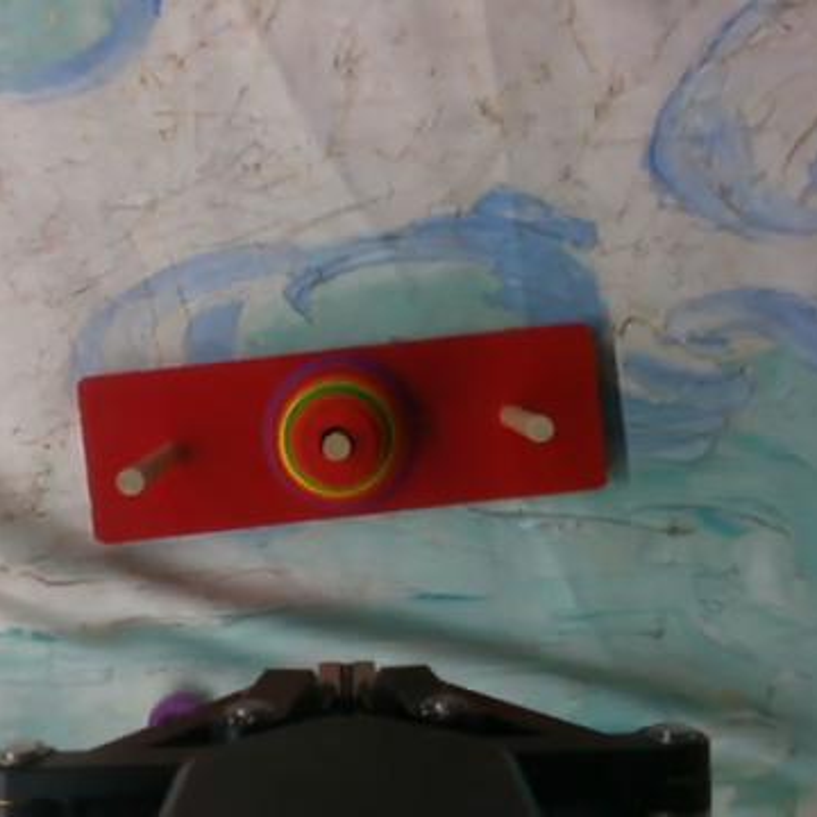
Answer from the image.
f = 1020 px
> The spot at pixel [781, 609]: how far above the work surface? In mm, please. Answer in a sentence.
Its height is 0 millimeters.
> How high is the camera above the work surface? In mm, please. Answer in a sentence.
The camera is at 365 millimeters.
